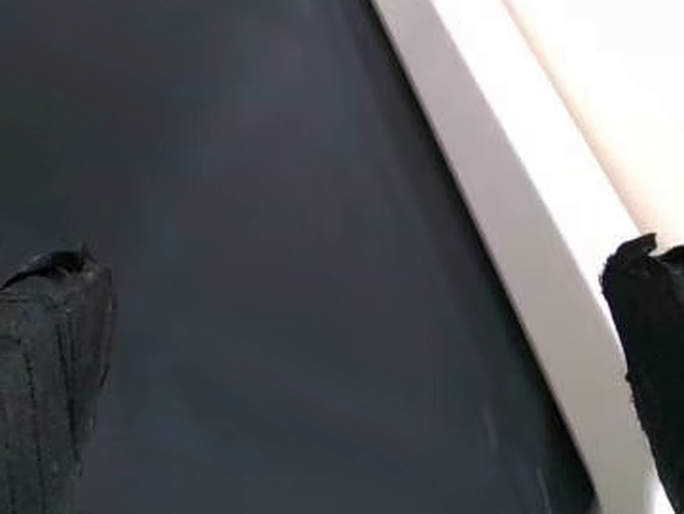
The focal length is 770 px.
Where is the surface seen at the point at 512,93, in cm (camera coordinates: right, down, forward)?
(5.9, -5.7, 26.8)

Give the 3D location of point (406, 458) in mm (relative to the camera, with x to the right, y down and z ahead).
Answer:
(16, 50, 199)

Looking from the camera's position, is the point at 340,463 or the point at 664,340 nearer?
the point at 664,340

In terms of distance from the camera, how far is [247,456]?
0.594ft

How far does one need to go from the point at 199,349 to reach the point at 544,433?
0.10 metres

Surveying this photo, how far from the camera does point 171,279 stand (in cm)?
20.7

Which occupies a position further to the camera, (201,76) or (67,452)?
(201,76)

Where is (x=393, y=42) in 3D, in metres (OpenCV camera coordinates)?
(0.022, -0.091, 0.323)

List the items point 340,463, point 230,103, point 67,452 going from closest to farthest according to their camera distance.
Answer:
point 67,452 < point 340,463 < point 230,103

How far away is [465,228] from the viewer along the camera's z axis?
260 mm

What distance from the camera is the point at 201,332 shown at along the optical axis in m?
0.20

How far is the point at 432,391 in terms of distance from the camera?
214 mm

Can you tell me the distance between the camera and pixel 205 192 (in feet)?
0.76

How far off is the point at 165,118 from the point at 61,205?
5.3 cm

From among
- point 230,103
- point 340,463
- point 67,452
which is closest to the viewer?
point 67,452

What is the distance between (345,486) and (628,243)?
0.357ft

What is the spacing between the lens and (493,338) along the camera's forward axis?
235 millimetres

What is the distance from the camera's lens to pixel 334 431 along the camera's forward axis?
0.639ft

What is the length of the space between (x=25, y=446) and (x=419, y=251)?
18.2 cm

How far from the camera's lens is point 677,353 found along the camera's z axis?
0.09 metres

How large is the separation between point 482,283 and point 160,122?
0.12 m

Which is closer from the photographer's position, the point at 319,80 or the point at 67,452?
the point at 67,452
